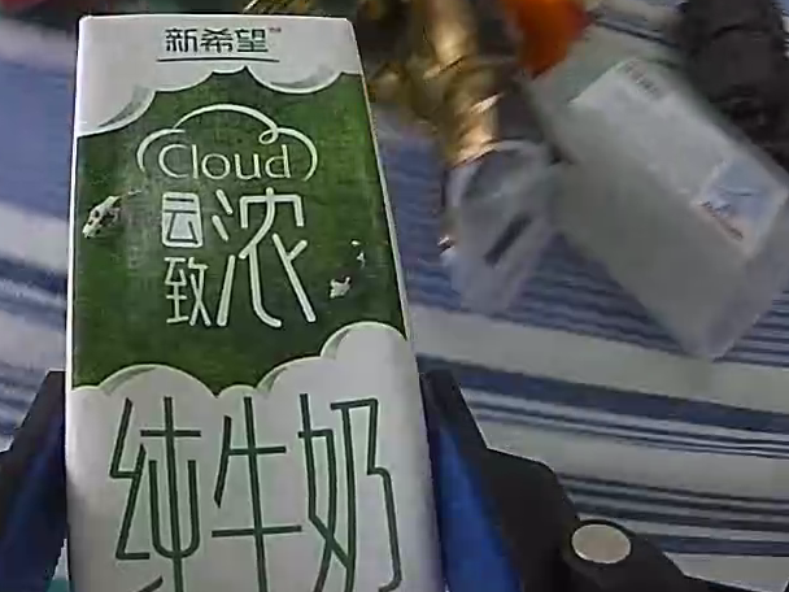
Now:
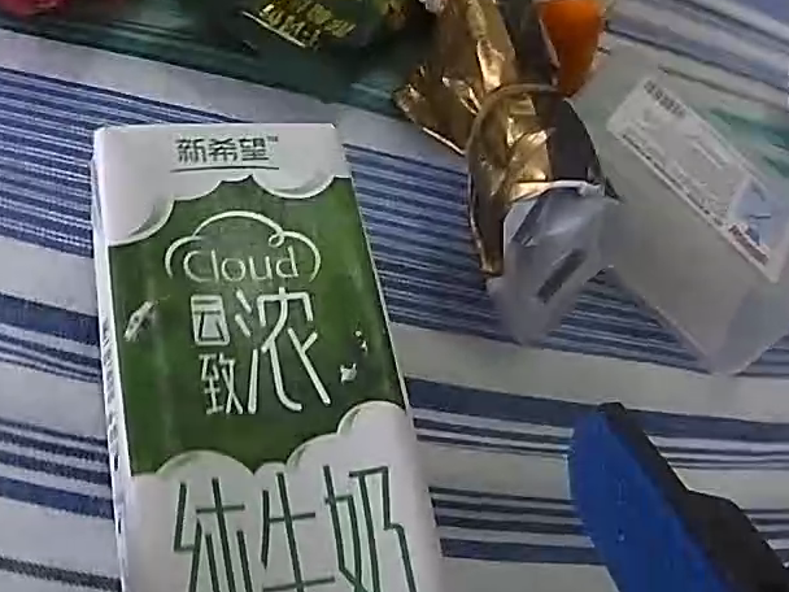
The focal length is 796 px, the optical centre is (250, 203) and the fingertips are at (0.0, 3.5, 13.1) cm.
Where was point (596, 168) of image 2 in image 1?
[543, 133]
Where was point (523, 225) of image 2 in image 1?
[468, 188]
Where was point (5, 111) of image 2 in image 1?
[3, 92]
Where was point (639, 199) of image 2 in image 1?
[601, 172]
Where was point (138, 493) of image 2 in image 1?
[76, 408]
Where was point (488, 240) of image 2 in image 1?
[446, 209]
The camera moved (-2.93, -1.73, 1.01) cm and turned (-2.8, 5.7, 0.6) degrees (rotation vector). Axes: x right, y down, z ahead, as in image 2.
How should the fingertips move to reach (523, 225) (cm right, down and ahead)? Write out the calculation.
Match in image 1: (468, 188)
Lens distortion: small
Corrected for the turn = (468, 188) rotated by (2.8, -5.7, -0.6) degrees = (385, 148)
Disparity in x = 385 - 523 = -138 px
Pixels from centre = 385 - 250 = 135 px
Depth = (focal length * move right - pixels from centre * move ahead) / disparity = (796 * (-2.93) - 135 * 1.01) / (-138) = (-2332.28 - 136.35) / (-138) = -2468.63 / (-138) = 17.9 cm
Right of the camera ~ 6.4 cm
Down from the camera ~ 0.5 cm
Offset = (right, down, depth) - fingertips = (6.4, 0.5, 17.9) - (0.0, 3.5, 13.1) = (6.4, -3.0, 4.8) cm
Between the fingers? no
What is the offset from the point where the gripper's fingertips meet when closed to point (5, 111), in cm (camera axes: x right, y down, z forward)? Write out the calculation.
Match in image 1: (3, 92)
Lens distortion: small
Corrected for the turn = (3, 92) rotated by (2.8, -5.7, -0.6) degrees = (-91, 50)
Disparity in x = -91 - 5 = -96 px
Pixels from centre = -91 - 250 = -341 px
Depth = (focal length * move right - pixels from centre * move ahead) / disparity = (796 * (-2.93) - (-341) * 1.01) / (-96) = (-2332.28 - (-344.41)) / (-96) = -1987.87 / (-96) = 20.7 cm
Right of the camera ~ -6.6 cm
Down from the camera ~ -2.5 cm
Offset = (right, down, depth) - fingertips = (-6.6, -2.5, 20.7) - (0.0, 3.5, 13.1) = (-6.6, -6.0, 7.6) cm
Between the fingers? no
